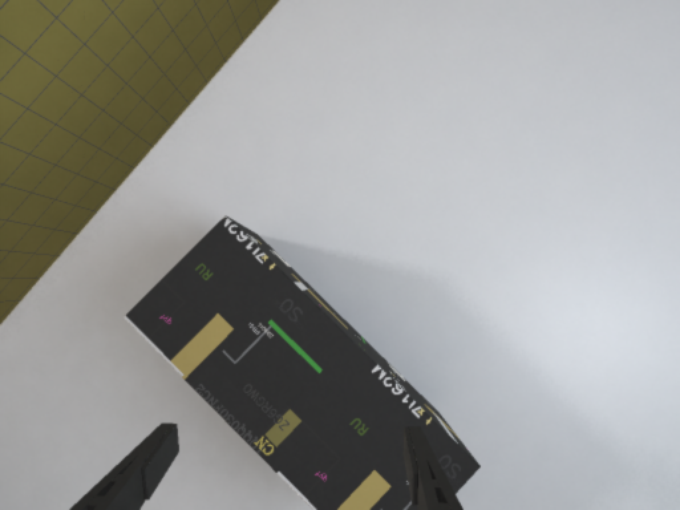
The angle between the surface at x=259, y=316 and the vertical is 90 degrees.
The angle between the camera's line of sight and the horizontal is 86 degrees.
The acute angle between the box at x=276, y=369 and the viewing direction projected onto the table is 47 degrees.
